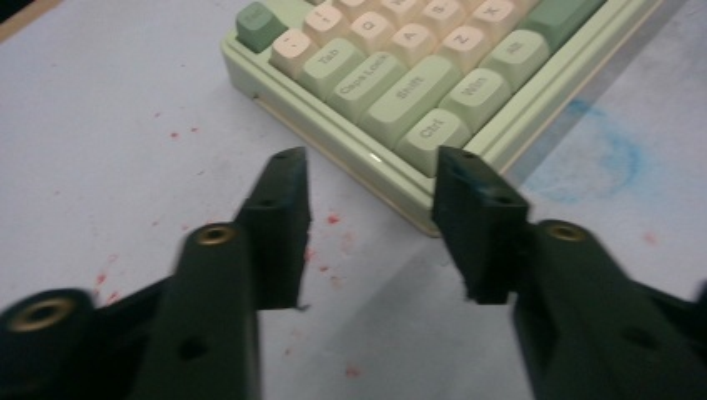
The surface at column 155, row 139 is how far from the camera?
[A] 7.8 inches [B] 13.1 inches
[A] 7.8 inches
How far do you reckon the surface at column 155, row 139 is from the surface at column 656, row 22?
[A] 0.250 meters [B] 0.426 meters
[A] 0.250 meters
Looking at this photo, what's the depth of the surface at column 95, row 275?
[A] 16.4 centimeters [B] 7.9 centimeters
[A] 16.4 centimeters
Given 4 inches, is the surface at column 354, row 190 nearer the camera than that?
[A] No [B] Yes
[A] No
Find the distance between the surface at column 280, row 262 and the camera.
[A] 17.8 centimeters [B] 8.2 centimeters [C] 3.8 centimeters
[B] 8.2 centimeters
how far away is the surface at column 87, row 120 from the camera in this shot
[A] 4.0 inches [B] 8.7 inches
[B] 8.7 inches
